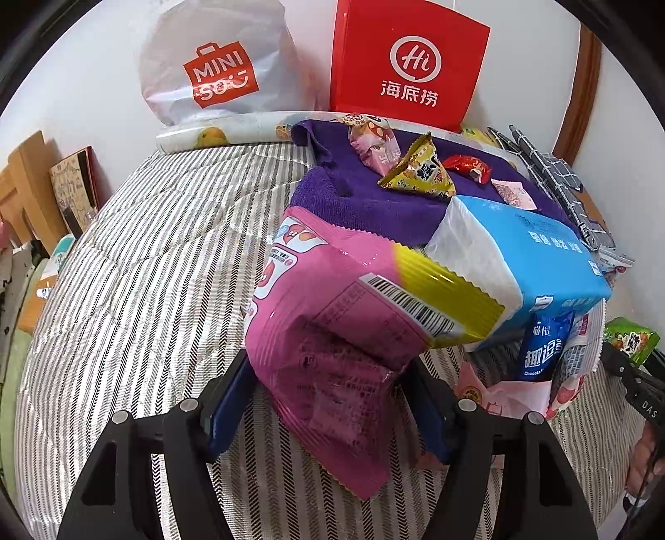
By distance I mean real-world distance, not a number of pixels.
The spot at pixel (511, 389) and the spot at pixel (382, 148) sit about 24.8 centimetres from each other.
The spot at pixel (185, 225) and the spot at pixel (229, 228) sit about 4.3 centimetres from each other.
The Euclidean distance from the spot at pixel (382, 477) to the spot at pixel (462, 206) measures 15.1 centimetres.
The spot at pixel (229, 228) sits 18.4 centimetres from the camera.
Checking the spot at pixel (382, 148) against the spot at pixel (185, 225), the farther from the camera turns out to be the spot at pixel (382, 148).
